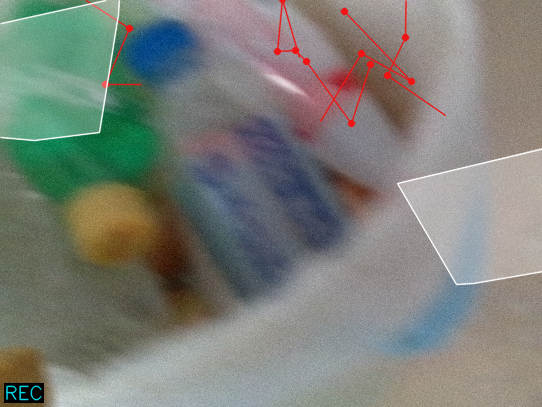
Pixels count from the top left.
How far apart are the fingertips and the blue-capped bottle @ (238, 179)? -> ~15.1 centimeters
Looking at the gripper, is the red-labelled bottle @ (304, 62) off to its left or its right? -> left
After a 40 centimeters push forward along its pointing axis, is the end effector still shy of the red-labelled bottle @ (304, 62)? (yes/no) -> no
